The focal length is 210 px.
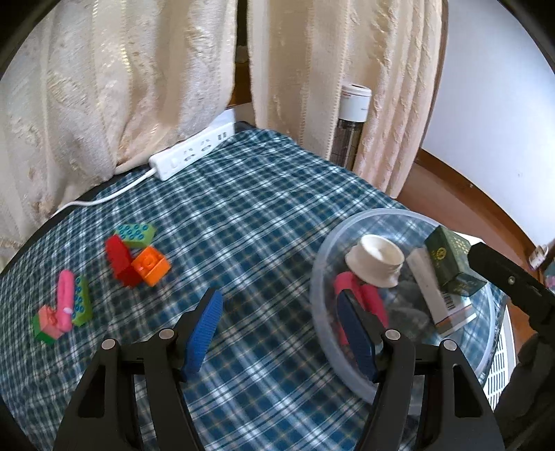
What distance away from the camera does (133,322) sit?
16.9 cm

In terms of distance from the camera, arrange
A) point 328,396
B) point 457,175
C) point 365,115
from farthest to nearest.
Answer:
point 457,175 > point 365,115 > point 328,396

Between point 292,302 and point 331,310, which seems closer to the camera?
point 331,310

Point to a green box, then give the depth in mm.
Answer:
(451,263), 154 mm

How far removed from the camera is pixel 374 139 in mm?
891

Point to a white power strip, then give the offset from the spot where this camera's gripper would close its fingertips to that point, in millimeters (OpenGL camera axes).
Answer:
(191, 156), offset (-160, 180, -221)

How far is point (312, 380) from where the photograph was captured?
0.483 ft

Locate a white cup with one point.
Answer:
[375, 265]

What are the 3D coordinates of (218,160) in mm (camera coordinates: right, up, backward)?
(-109, 136, -360)

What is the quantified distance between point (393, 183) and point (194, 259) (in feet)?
4.71

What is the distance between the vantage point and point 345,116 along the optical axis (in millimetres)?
487

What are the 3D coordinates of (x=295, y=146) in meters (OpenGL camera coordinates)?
(0.034, 0.176, -0.399)

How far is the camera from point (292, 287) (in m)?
0.20

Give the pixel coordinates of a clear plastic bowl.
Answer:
[321, 274]

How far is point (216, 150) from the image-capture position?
390 mm

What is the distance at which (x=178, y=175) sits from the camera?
336 millimetres

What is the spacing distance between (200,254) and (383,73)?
2.613 ft

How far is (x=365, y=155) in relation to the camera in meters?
0.80

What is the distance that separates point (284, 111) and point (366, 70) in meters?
0.41

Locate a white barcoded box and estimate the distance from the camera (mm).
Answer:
[438,298], 159 mm

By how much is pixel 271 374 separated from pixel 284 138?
1.407ft

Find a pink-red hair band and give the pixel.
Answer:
[364,298]
